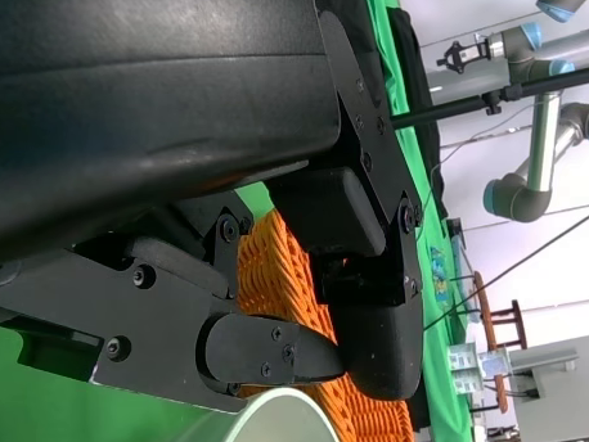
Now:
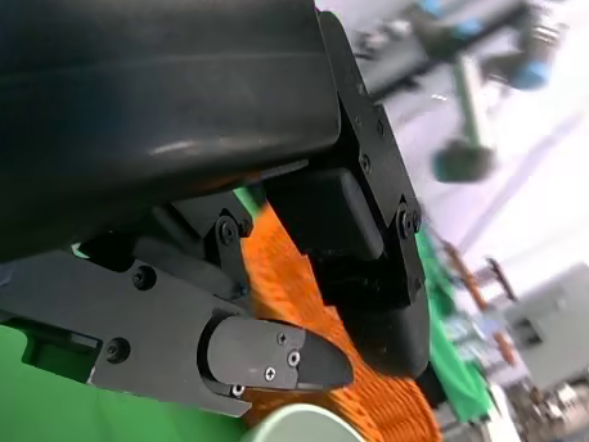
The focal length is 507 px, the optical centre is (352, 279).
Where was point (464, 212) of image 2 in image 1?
[504, 251]
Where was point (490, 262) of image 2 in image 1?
[513, 305]
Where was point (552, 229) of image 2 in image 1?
[582, 290]
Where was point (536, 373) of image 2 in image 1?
[524, 426]
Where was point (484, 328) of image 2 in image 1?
[487, 368]
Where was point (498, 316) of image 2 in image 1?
[504, 360]
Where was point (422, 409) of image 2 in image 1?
[403, 426]
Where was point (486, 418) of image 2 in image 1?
out of view
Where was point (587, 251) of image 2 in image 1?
out of view
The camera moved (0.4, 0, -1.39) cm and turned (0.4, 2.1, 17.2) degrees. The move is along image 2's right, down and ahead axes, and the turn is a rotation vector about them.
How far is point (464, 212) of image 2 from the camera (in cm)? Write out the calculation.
Same point in image 1: (504, 251)
Lens distortion: small
Without the rotation = (504, 251) rotated by (-0.4, -2.1, -17.2) degrees = (470, 214)
Parallax in x = 470 − 464 = 6 px, too small to triangulate
Depth ≈ 203.7 cm
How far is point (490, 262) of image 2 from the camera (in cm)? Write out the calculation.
Same point in image 1: (513, 305)
Lens distortion: small
Without the rotation = (513, 305) rotated by (-0.4, -2.1, -17.2) degrees = (494, 263)
Parallax in x = 494 − 490 = 4 px, too small to triangulate
Depth ≈ 128.8 cm
